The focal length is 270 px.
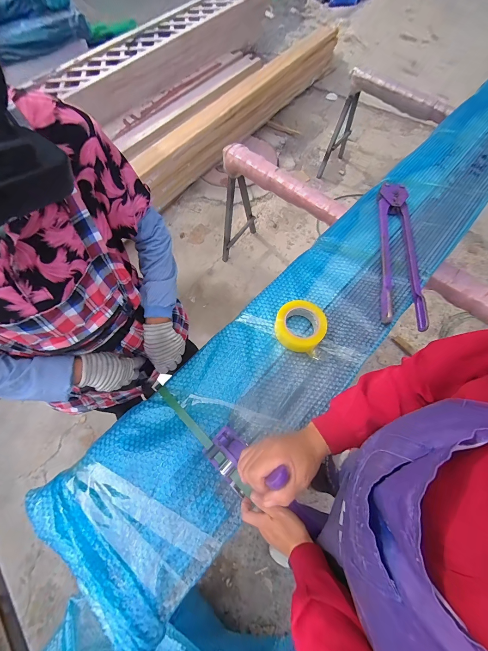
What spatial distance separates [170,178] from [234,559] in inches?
79.77

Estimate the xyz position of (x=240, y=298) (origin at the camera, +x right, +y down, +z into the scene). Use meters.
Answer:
(-0.024, -0.167, 1.657)

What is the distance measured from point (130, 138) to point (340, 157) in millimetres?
1648

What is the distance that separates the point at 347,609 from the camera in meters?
0.332

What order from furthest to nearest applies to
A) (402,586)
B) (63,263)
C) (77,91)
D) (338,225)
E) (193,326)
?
(77,91) → (193,326) → (338,225) → (63,263) → (402,586)

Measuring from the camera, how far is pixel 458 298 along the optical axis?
3.147ft

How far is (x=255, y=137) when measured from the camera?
7.010 ft

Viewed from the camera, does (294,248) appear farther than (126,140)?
No

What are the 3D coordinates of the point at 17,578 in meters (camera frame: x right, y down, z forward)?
(-0.838, 0.937, 0.993)

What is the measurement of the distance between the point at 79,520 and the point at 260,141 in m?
2.491

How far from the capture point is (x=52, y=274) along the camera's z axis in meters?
0.366

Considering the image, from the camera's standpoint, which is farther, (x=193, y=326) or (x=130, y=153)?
(x=130, y=153)

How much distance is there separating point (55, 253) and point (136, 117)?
7.103 feet

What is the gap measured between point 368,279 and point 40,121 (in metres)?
0.740

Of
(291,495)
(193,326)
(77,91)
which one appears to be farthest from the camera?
(77,91)

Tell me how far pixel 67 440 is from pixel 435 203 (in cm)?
180.3

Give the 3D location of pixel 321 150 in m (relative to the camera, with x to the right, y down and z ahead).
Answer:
(0.636, -1.441, 2.203)

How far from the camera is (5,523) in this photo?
107.0cm

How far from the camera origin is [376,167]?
2176 mm

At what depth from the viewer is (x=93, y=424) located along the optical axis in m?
1.267

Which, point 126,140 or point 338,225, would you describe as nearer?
point 338,225

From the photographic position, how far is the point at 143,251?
21.59 inches

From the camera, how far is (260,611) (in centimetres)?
98.4
